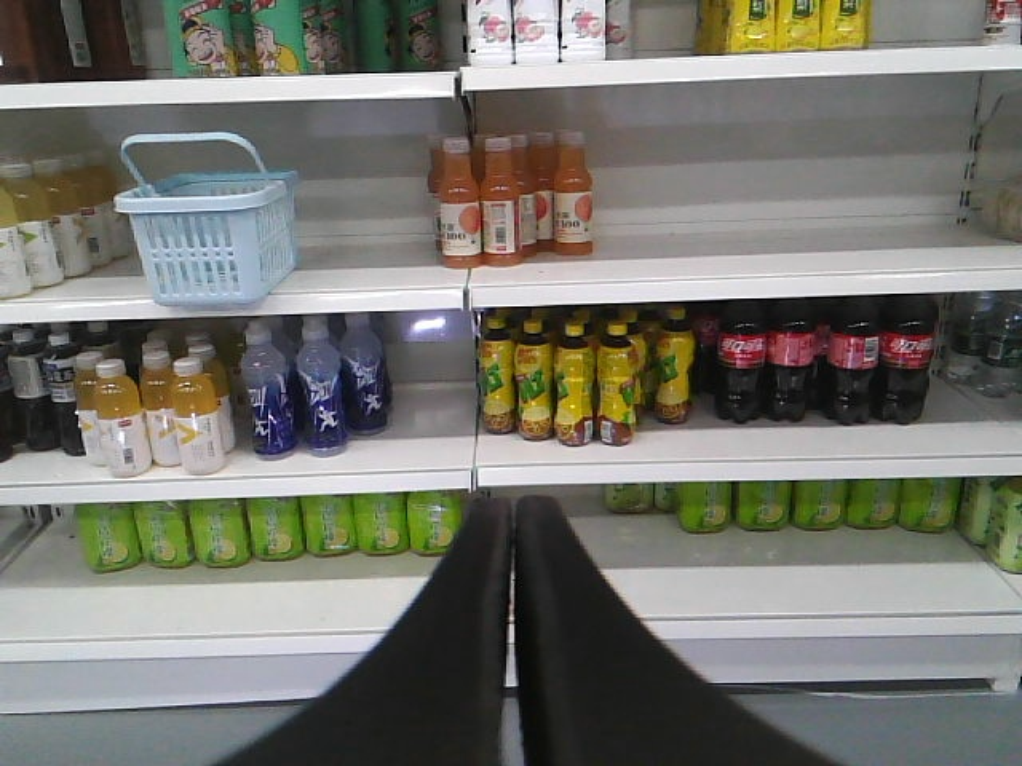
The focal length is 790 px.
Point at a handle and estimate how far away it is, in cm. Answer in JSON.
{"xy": [136, 139], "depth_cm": 102.8}
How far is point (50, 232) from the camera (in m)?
1.222
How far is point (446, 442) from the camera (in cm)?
134.1
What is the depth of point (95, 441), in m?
1.279
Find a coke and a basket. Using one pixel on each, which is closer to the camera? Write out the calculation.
Coke: at (743, 326), depth ~ 131.0 cm
Basket: at (214, 232), depth ~ 104.2 cm
Depths: 104.2 < 131.0
Closer: basket
